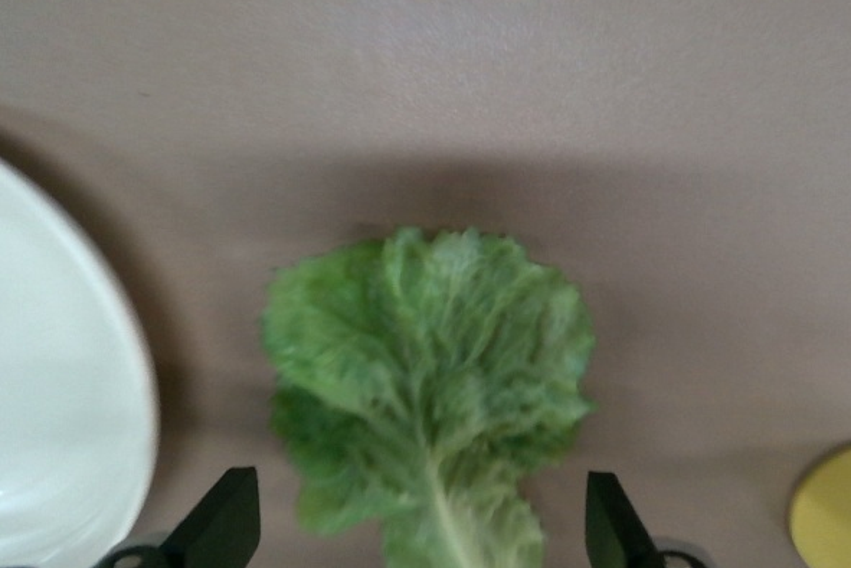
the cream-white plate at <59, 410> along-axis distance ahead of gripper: 4.6 cm
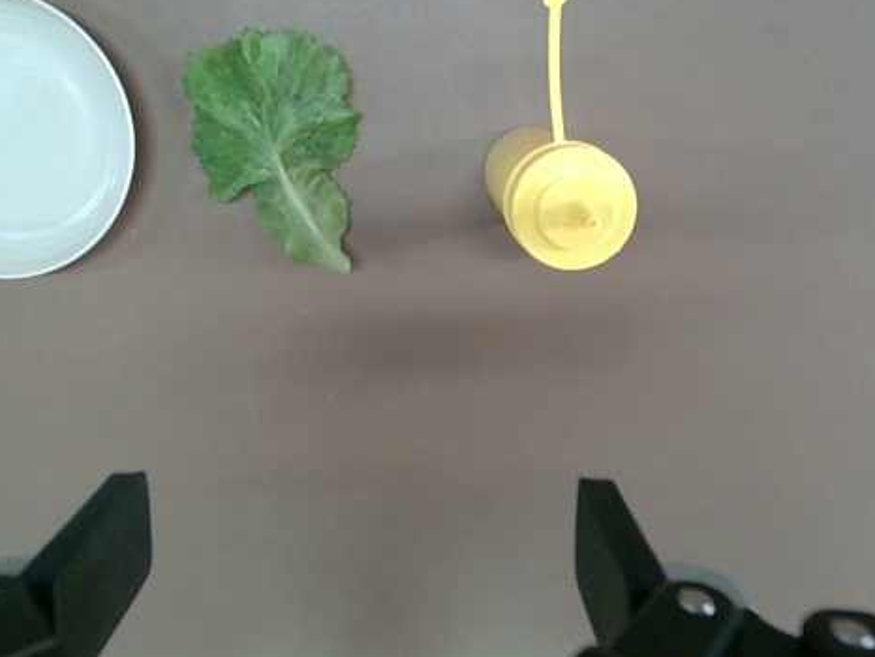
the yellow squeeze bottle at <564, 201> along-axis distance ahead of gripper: 18.7 cm
